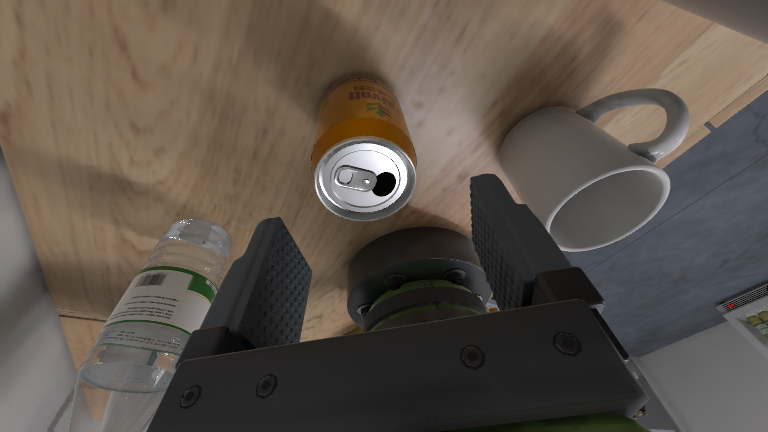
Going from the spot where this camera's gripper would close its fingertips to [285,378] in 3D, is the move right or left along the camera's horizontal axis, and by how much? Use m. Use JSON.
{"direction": "left", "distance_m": 0.020}

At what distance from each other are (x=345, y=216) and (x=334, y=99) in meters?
0.077

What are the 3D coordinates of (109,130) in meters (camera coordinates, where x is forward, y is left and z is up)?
(0.226, 0.212, 0.066)

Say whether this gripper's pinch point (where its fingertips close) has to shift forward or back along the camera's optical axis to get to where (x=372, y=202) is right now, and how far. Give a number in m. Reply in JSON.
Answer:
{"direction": "forward", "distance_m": 0.054}

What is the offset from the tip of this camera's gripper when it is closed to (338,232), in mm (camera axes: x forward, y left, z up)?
(193, 50, -12)

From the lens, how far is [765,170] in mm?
1504

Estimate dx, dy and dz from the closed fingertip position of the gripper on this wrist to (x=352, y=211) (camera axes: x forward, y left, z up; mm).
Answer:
(60, 20, 9)

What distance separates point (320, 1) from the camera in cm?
18.4

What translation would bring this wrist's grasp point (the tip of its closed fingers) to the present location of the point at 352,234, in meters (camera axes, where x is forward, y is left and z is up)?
(0.198, 0.034, -0.015)

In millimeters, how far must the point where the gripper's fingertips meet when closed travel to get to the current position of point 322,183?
61

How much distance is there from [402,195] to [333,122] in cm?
6.0

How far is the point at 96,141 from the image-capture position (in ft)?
0.758

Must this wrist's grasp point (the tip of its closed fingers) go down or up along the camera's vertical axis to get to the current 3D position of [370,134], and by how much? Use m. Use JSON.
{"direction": "up", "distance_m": 0.050}

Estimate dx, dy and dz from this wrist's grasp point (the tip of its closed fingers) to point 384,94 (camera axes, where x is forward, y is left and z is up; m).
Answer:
(0.066, -0.001, 0.088)

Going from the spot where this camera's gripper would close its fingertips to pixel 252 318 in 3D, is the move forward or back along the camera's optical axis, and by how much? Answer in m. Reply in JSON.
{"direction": "back", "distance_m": 0.041}

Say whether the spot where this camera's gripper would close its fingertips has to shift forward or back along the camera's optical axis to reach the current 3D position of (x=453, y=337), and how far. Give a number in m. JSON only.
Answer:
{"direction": "back", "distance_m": 0.070}

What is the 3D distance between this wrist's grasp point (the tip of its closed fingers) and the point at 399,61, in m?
0.143

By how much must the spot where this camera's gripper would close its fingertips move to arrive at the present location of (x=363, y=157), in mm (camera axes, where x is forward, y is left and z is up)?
(32, 10, 39)

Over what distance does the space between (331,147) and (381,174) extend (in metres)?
0.078

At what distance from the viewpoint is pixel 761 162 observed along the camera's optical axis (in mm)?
1464
